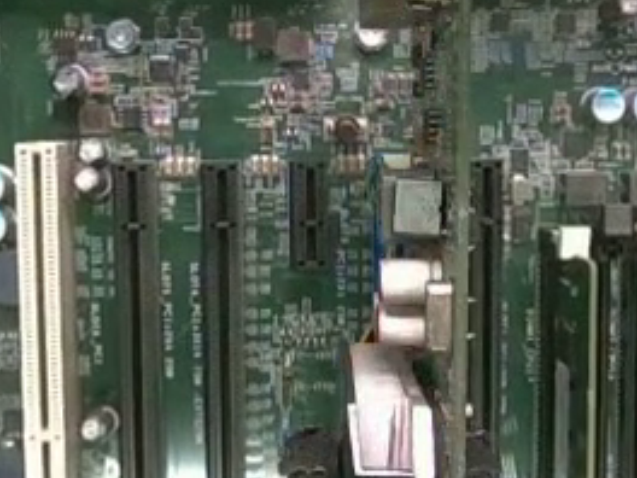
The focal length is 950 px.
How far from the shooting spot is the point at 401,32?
22.2 centimetres

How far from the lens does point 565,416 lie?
0.757 feet

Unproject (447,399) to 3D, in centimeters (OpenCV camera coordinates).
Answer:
(1.8, 2.2, 13.4)

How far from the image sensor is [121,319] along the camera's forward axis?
22.6cm

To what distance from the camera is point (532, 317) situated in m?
0.230

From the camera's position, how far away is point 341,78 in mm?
223

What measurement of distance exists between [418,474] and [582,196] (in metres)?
0.118

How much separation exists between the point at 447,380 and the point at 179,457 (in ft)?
0.373

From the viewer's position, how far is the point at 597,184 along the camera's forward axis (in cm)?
22.3

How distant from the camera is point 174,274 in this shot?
0.744 ft

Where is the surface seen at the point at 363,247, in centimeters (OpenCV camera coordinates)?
(1.1, 0.2, 22.8)

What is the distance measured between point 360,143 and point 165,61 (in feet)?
0.163

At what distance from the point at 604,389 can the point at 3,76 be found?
0.530ft

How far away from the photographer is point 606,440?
0.764 feet

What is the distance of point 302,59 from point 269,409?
0.084 m

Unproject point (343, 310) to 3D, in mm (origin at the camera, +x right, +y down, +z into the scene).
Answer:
(6, 17, 229)

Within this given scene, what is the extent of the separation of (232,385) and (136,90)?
7.3 cm

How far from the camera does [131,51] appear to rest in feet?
0.724
